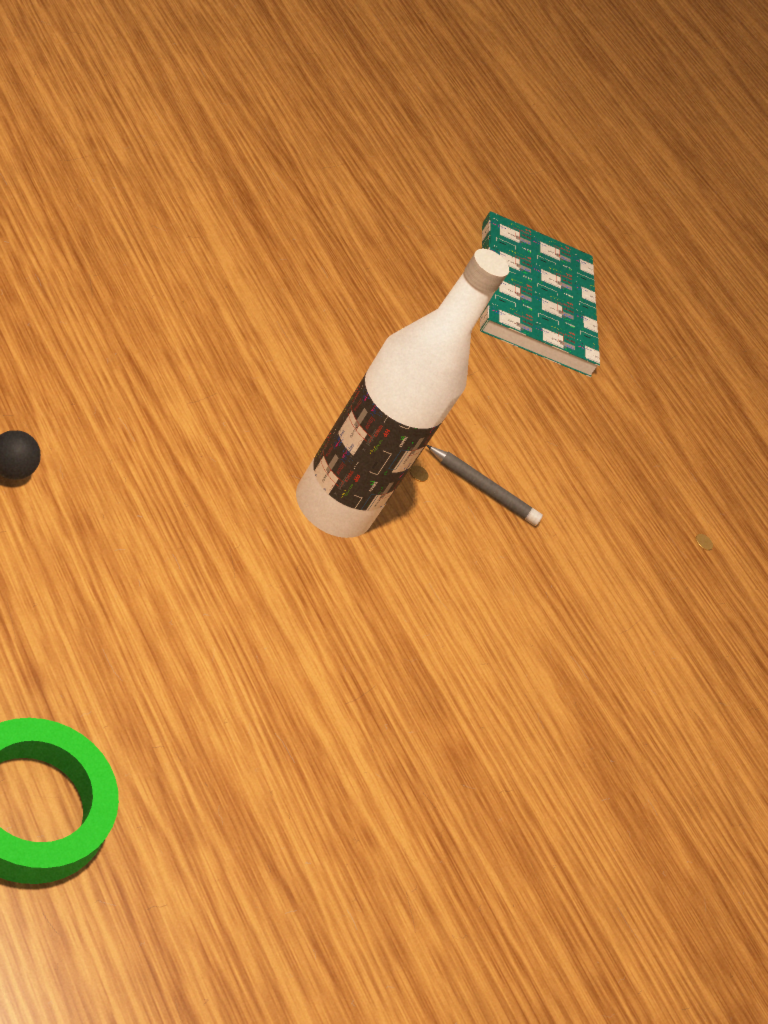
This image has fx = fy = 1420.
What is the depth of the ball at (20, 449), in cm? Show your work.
Actual size ≈ 3.8 cm
Endpoints: (20, 431), (20, 479)
Size in pixels = 479 - 431 = 48 px
Depth = focal length · actual size / size in pixels = 1420 · 3.8 / 48 = 112.4 cm
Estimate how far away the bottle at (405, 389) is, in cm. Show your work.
Actual size ≈ 7.5 cm
Endpoints: (369, 367), (446, 415)
Size in pixels = √((446 - 369)² + (415 - 367)²) = 91 px
Depth = focal length · actual size / size in pixels = 1420 · 7.5 / 91 = 117.0 cm
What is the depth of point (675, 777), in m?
1.261
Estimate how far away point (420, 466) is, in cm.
137.1
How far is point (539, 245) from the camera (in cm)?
168.6
